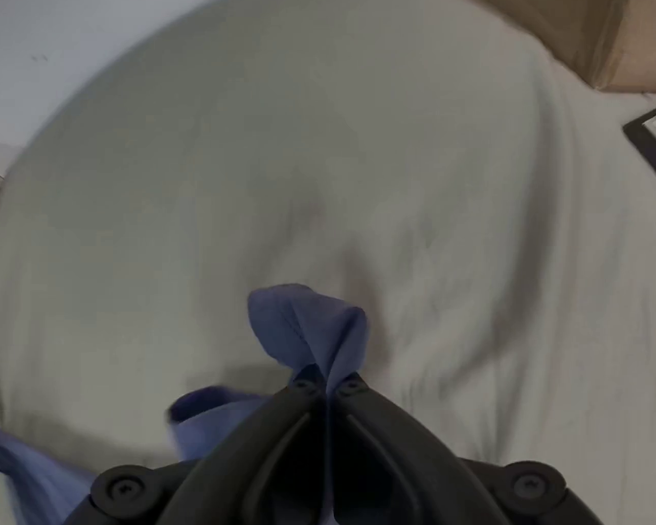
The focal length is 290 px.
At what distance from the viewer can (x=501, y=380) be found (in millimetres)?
122

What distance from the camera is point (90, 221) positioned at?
24.7 cm

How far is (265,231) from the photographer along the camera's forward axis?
0.18 meters

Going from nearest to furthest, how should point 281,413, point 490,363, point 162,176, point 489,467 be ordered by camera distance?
point 489,467 → point 281,413 → point 490,363 → point 162,176

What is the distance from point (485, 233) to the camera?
0.484ft

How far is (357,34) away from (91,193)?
1.155 feet

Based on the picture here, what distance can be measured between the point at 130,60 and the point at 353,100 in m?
0.59

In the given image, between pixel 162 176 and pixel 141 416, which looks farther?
pixel 162 176

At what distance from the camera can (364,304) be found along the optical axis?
5.98 inches

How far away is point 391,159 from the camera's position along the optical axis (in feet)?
0.58

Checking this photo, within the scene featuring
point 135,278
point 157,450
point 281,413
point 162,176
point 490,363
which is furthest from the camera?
point 162,176

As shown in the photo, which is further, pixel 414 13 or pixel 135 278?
pixel 414 13

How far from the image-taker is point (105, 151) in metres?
0.29

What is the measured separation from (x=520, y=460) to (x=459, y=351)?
0.07 m

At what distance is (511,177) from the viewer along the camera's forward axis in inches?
6.03

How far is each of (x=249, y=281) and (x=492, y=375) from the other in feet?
0.48

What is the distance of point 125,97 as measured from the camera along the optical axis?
0.34 metres

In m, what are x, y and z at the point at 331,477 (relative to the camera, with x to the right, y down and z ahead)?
(0.001, 0.075, 0.085)

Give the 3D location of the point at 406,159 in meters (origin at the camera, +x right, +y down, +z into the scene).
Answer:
(0.051, -0.065, 0.174)

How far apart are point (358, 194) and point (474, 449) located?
0.16m

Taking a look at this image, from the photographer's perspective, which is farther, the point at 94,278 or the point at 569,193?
the point at 94,278

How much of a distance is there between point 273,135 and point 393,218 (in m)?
0.12

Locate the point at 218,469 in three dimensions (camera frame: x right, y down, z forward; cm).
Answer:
(-2.4, 4.7, 5.2)
